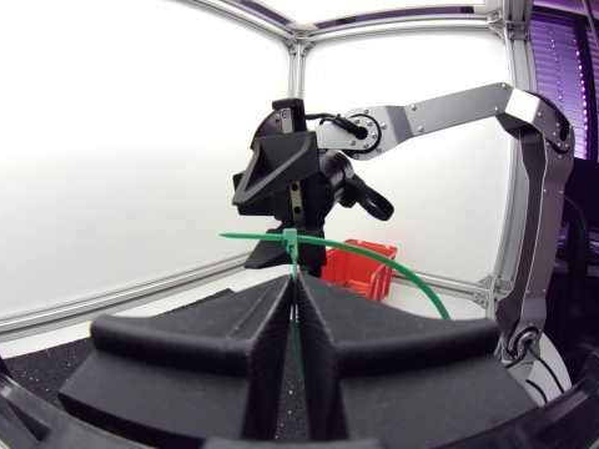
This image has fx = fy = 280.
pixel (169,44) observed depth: 53.6 centimeters
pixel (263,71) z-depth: 81.1 centimeters
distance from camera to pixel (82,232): 47.8 centimeters
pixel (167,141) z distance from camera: 61.3 centimeters
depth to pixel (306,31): 82.0 centimeters
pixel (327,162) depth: 27.4 centimeters
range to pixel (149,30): 48.2 centimeters
